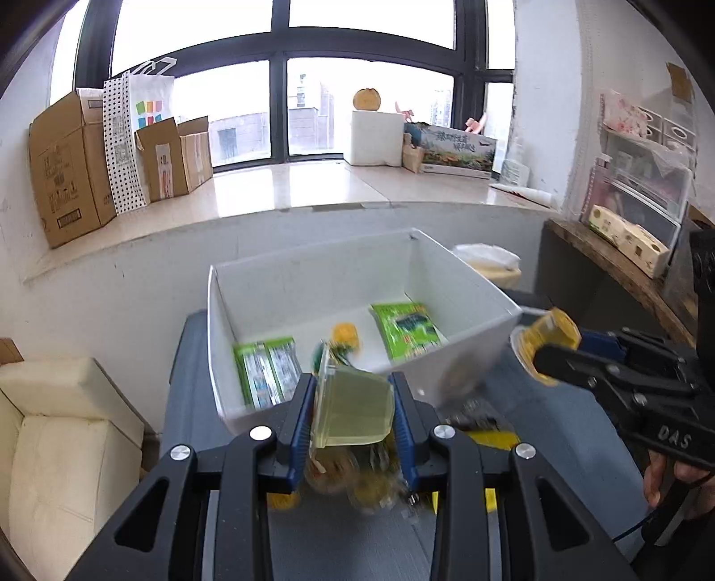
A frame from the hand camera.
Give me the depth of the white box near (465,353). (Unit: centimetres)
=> 23 cm.
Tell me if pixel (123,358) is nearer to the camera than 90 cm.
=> Yes.
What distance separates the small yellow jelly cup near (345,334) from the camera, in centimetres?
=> 34 cm.
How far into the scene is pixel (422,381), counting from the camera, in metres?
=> 0.22 m.
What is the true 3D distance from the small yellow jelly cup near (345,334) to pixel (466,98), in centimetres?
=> 108 cm.
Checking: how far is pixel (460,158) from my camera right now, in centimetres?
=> 73 cm.
